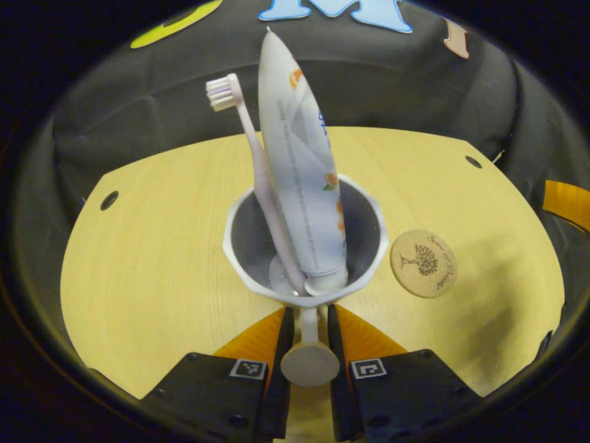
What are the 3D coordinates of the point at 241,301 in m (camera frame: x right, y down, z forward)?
(-0.055, 0.092, 0.177)

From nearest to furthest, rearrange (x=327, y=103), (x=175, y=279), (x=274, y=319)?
(x=274, y=319) → (x=175, y=279) → (x=327, y=103)

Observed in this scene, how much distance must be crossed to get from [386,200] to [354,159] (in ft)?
0.377

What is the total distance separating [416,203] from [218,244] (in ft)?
0.926

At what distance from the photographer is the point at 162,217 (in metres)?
0.247

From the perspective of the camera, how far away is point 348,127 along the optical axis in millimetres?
408

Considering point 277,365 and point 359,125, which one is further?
point 359,125

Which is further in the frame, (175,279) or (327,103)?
(327,103)

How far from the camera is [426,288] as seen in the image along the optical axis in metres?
0.170

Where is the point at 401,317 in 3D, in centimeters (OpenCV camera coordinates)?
(10.9, 11.3, 15.6)

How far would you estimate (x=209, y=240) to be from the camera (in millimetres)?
222

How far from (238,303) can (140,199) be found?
0.289m

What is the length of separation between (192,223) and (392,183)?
0.304 m

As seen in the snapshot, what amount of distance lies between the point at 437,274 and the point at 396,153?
11.05 inches

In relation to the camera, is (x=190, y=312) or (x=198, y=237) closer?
(x=190, y=312)

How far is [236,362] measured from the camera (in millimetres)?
61

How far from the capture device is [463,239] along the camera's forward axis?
20.6cm

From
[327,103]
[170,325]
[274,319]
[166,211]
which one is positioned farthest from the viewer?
[327,103]

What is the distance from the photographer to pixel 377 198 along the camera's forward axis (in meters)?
0.259

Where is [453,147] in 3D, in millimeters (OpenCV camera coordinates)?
(446, -241, 376)

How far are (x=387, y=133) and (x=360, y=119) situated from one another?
0.414 feet

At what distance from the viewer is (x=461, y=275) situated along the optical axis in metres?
0.173

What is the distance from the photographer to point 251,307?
174 mm
